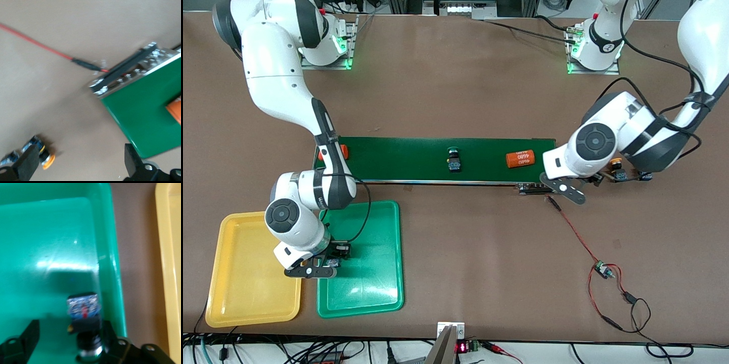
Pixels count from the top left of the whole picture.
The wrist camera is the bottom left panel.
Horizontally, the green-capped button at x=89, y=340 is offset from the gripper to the right.
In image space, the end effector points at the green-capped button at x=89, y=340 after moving down.
